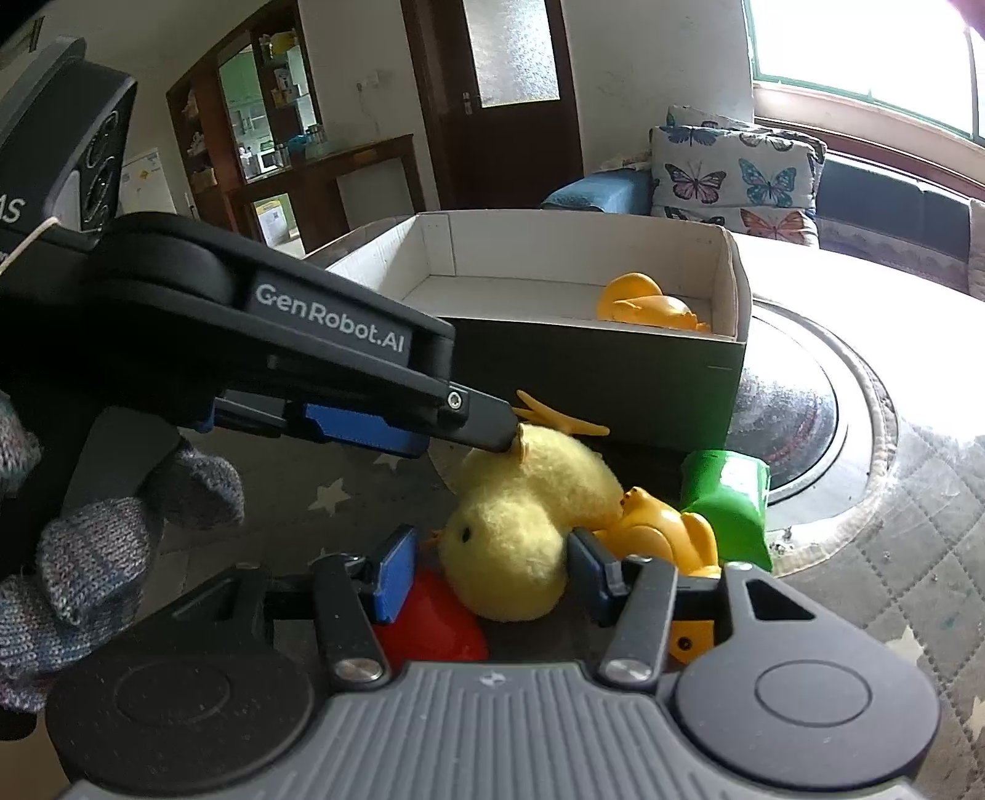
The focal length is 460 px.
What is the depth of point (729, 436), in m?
0.23
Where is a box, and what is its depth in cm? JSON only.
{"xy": [518, 282], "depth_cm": 40.7}
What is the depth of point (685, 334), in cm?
18.8
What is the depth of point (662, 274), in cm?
34.9
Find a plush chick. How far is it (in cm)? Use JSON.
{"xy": [500, 545], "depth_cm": 13.4}
